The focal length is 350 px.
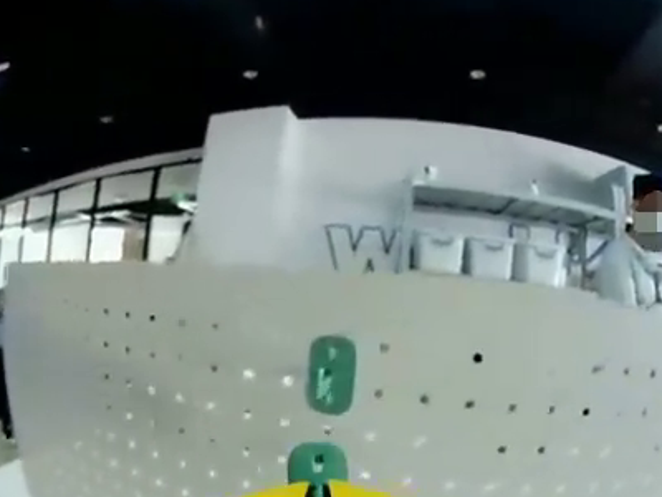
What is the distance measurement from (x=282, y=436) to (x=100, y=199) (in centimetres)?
490.3

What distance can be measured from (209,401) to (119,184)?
4645mm

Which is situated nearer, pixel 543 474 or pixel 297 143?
pixel 543 474

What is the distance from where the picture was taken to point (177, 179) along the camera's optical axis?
375.2cm

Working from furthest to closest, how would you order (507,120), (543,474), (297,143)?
(297,143) > (507,120) > (543,474)

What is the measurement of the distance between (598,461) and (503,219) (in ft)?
8.688

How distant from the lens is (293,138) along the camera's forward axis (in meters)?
2.891

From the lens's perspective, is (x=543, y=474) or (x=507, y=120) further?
(x=507, y=120)

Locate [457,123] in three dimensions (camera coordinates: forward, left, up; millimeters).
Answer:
(2710, -1051, 1092)

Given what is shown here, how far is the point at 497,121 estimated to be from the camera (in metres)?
2.521

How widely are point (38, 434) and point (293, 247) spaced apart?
2.602 m

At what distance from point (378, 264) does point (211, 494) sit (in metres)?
2.537

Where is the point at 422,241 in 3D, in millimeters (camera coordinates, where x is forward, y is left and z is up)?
(1990, -528, 54)

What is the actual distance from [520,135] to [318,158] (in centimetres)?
172.8

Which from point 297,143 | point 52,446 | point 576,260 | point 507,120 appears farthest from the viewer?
point 297,143

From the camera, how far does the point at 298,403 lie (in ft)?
0.610

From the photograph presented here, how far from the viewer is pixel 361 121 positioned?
2866 millimetres

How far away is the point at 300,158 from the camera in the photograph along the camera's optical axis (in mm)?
2932

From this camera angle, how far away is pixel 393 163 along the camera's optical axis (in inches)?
108.75

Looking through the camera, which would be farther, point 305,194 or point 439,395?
point 305,194

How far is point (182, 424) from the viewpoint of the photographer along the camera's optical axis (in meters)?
0.200

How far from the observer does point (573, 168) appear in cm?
242.5

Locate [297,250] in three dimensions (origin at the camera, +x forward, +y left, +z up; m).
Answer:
(2.827, 0.272, -0.018)
